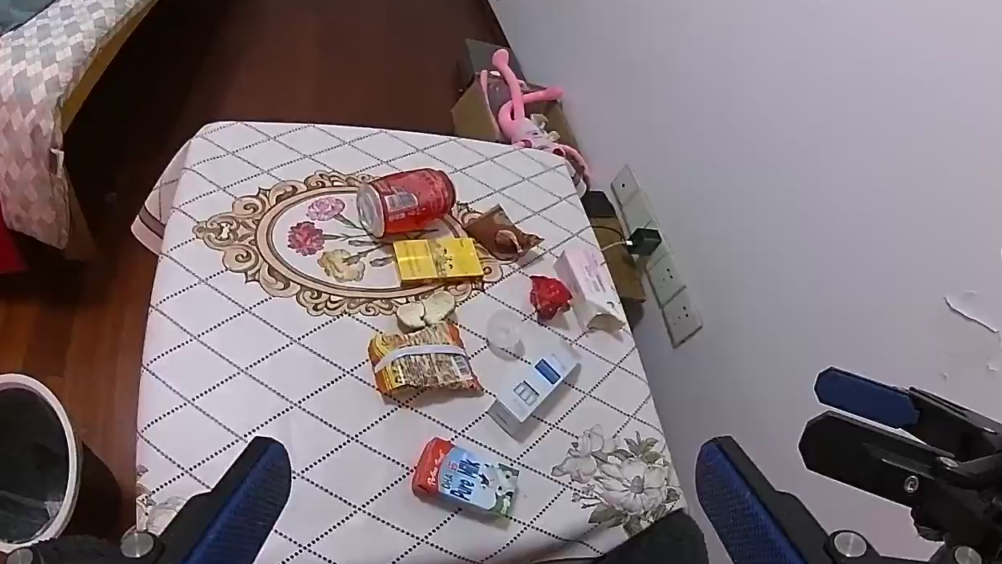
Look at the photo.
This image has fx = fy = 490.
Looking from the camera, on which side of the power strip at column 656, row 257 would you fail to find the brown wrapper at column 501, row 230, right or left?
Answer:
right
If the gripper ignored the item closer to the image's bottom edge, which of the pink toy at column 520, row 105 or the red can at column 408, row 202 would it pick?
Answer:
the pink toy
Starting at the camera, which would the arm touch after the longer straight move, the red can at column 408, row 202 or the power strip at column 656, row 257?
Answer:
the power strip
